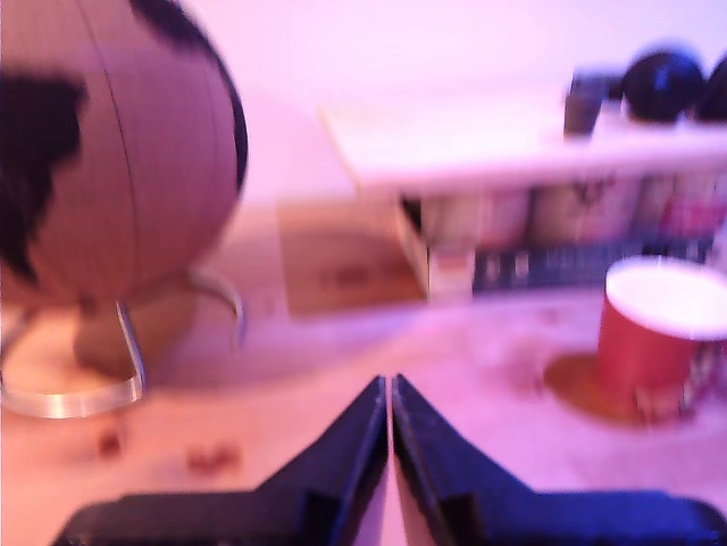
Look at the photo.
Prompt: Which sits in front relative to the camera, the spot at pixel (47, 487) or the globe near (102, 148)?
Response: The globe near (102, 148).

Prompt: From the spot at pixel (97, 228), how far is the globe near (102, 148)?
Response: 47 millimetres.

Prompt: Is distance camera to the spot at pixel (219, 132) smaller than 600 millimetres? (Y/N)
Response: Y.

